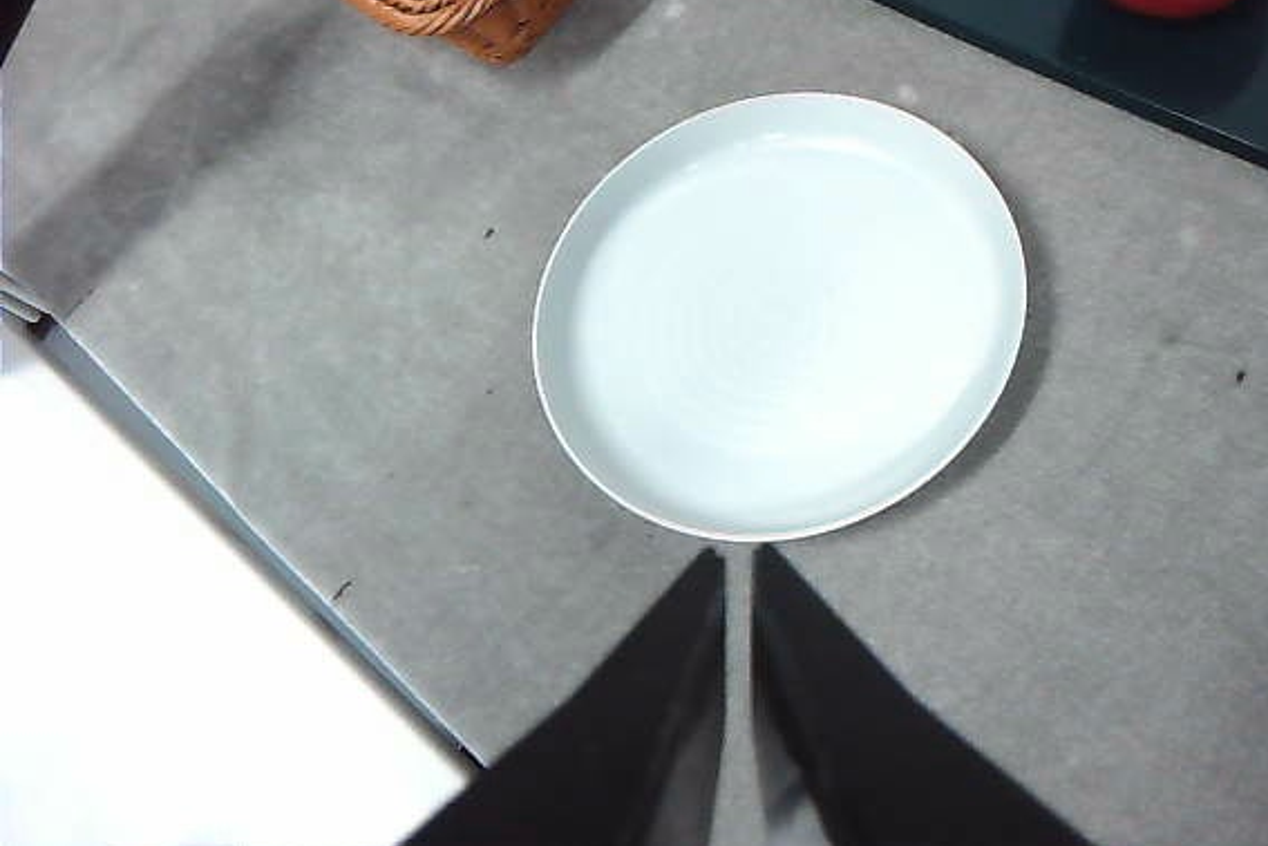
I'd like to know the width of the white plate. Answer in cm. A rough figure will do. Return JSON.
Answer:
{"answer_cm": 18}
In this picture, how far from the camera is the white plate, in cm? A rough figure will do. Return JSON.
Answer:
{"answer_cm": 38}
